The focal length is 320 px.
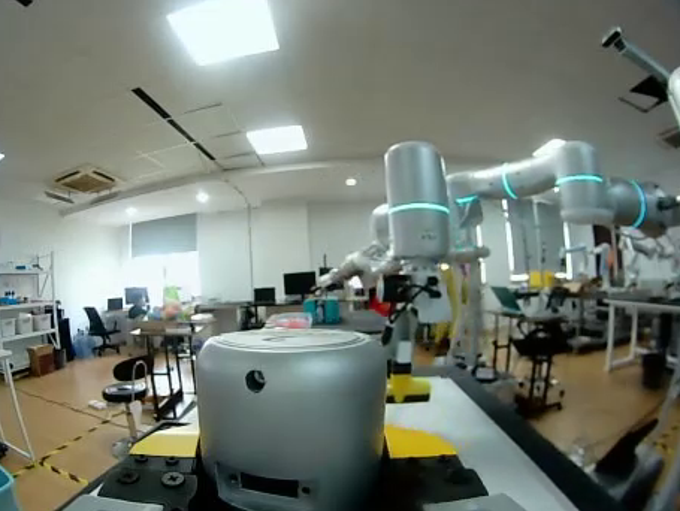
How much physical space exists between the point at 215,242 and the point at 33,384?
12.332 ft

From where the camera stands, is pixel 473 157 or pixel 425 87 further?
pixel 473 157

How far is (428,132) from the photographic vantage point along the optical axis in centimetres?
337.6

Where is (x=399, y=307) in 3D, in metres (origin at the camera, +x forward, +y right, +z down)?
(0.453, 0.088, 0.074)

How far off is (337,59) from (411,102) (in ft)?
3.192

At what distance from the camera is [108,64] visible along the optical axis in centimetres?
146.6

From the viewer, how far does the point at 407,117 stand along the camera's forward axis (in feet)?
9.972

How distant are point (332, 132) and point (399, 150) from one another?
309.7 cm

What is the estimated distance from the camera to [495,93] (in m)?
2.421

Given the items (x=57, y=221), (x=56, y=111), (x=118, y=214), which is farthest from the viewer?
(x=118, y=214)

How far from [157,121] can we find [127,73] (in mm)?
814

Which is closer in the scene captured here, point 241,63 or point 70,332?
point 241,63

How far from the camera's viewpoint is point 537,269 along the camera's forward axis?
4.287 meters

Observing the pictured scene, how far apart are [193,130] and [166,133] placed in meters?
0.284

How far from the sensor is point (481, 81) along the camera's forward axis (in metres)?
2.269

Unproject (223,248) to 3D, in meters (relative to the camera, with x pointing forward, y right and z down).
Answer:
(5.207, -1.999, -0.142)

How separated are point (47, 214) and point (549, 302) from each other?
6754 mm

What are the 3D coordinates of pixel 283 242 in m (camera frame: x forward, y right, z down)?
(5.347, -0.963, -0.223)

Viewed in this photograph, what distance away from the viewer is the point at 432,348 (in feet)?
13.616

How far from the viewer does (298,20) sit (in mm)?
1593

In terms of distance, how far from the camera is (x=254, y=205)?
534.4 centimetres

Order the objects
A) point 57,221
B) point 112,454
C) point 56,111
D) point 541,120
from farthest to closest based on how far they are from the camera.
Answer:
point 57,221 → point 541,120 → point 56,111 → point 112,454

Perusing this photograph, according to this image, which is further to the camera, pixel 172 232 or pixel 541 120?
pixel 172 232
